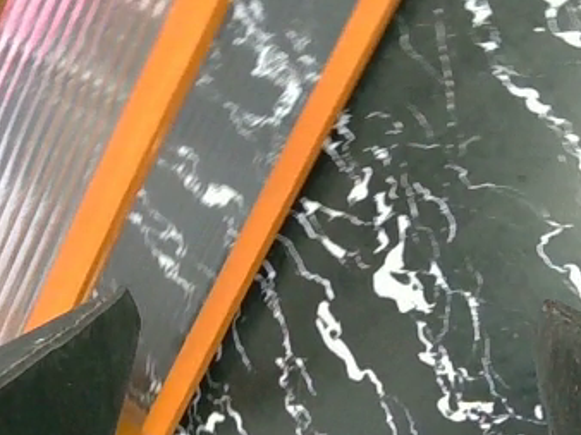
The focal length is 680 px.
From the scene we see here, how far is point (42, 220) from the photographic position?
12.89 inches

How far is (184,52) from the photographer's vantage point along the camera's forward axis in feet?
0.93

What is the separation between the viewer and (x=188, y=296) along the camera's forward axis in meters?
0.47

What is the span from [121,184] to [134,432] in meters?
0.22

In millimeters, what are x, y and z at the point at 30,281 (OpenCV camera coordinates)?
(-123, 30, 327)

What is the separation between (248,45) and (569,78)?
208 mm

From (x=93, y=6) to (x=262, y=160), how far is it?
161mm

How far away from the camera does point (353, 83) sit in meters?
0.40

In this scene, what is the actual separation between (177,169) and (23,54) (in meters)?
0.16

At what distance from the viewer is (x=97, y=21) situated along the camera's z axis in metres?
0.31

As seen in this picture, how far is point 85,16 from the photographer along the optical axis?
31.7cm

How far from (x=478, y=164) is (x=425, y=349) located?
112mm

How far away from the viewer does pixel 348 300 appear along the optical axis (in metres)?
0.41

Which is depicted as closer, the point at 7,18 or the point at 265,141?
the point at 7,18

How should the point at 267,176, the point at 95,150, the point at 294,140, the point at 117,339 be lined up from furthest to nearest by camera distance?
the point at 267,176
the point at 294,140
the point at 95,150
the point at 117,339

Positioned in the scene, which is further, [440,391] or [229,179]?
[229,179]

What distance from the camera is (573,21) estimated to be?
358 millimetres

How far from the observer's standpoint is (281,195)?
41.3cm

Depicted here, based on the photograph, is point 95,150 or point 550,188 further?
point 550,188

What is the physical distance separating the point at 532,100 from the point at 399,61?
8.4 centimetres

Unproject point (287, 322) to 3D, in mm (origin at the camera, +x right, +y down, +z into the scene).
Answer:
(-1, 67, 434)

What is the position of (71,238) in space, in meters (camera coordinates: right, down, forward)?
(-0.097, 0.009, 0.308)

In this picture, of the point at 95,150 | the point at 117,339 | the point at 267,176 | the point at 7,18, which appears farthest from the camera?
the point at 267,176
